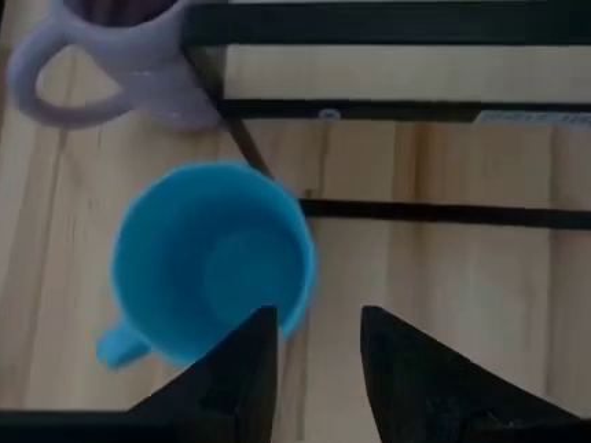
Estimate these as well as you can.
Operator: Reply with right or left: which side of the lavender mug at (125, 32) is the blue mug at (215, 256) on in the image?
Robot: Right
Operator: Quick one: in the image, is the lavender mug at (125, 32) down or up from the blue mug at (215, 256)?
Robot: Up
